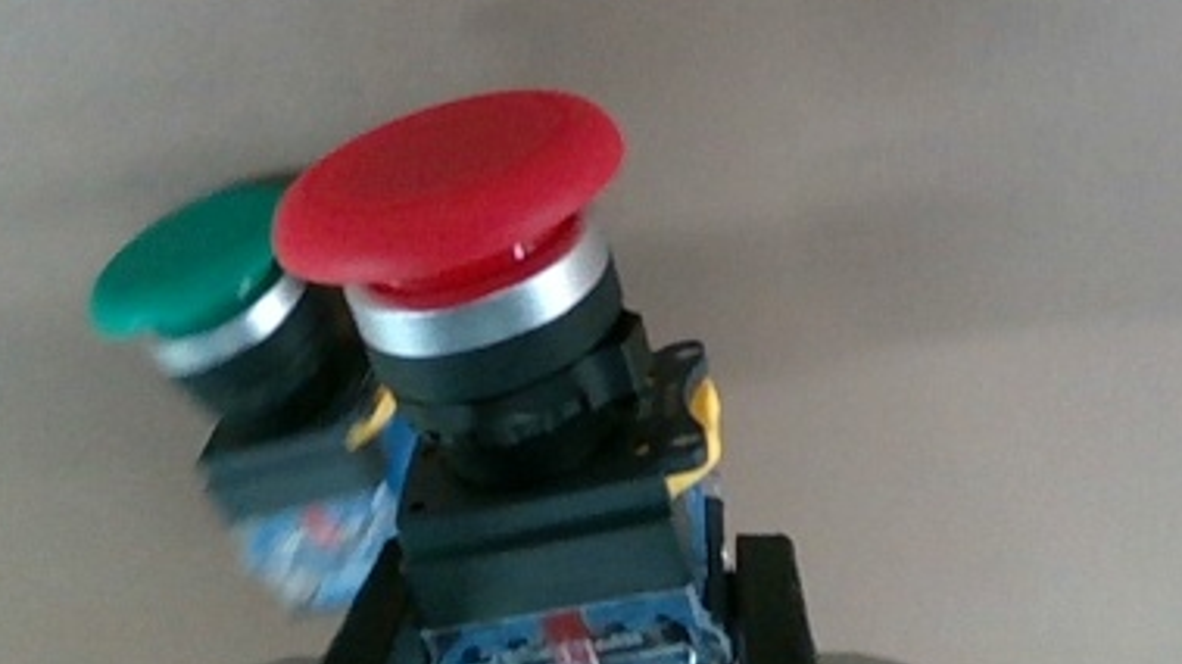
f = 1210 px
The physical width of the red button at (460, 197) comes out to four centimetres.
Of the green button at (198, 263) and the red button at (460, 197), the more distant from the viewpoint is the green button.
